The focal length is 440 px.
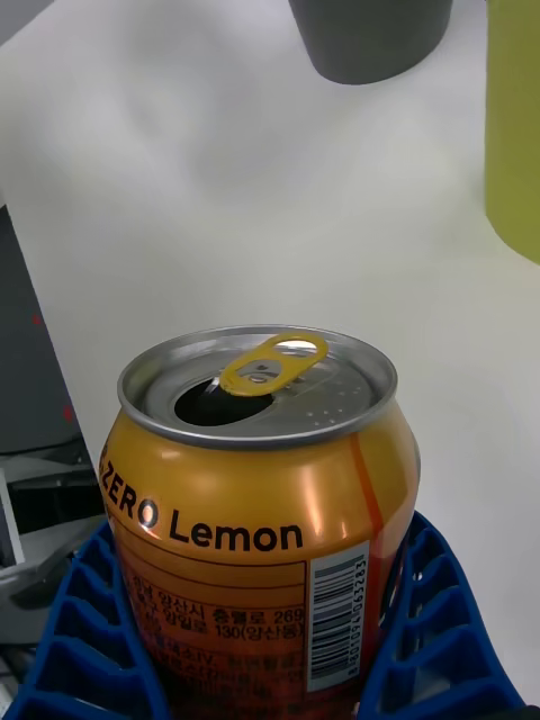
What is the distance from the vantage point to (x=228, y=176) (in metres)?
0.52

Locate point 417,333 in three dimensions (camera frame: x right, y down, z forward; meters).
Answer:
(0.132, -0.026, 0.384)

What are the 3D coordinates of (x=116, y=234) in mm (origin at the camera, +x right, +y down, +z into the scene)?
(-188, -163, 557)

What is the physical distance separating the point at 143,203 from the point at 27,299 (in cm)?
24.2

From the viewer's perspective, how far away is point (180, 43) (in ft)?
2.12

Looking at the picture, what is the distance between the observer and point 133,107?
632mm

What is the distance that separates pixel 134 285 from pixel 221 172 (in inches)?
6.72

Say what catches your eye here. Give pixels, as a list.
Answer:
- can (259, 506)

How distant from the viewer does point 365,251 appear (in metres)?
0.43

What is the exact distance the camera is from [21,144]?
705mm

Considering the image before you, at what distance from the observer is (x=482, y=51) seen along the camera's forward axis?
0.45 m

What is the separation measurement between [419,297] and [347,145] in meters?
0.20

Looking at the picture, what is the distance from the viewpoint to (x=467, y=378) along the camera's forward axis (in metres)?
0.36

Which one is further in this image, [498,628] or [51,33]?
[51,33]

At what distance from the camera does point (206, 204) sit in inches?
20.51

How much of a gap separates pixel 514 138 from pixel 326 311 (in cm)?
19.8

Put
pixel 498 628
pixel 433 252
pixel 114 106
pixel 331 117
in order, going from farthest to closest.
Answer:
pixel 114 106
pixel 331 117
pixel 433 252
pixel 498 628

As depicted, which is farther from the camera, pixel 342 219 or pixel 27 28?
pixel 27 28
